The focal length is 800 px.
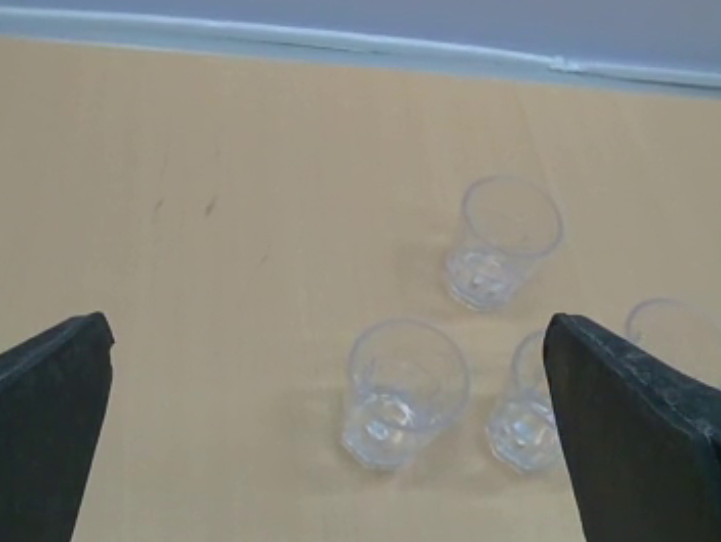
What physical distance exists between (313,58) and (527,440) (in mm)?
352

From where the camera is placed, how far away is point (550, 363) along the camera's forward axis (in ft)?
0.509

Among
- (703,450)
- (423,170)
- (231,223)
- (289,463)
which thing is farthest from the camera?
(423,170)

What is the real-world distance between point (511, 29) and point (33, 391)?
2.087 feet

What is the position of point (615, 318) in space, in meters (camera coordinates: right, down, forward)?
(0.173, 0.032, 0.543)

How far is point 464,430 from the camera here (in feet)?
1.545

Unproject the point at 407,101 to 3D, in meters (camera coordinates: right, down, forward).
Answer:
(0.037, -0.135, 0.633)

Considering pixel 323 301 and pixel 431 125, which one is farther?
pixel 431 125

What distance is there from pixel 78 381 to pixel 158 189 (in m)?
0.414

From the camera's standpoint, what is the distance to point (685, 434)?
9.0 centimetres

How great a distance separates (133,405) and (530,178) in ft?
1.107

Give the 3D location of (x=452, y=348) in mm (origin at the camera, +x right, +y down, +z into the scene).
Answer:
(57, 48, 500)

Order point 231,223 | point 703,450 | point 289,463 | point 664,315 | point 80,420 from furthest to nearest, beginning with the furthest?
1. point 231,223
2. point 664,315
3. point 289,463
4. point 80,420
5. point 703,450

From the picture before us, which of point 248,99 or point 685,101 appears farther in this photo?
point 685,101

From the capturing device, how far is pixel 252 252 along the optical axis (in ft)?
1.692

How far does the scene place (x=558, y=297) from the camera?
0.542 m

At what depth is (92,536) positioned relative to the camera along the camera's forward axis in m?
0.396

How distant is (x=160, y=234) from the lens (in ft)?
1.675

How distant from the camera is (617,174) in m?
0.628

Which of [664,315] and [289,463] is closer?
[289,463]

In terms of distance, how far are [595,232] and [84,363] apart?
0.502m

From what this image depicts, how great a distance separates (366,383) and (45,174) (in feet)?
0.825

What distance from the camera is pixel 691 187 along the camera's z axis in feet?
2.089
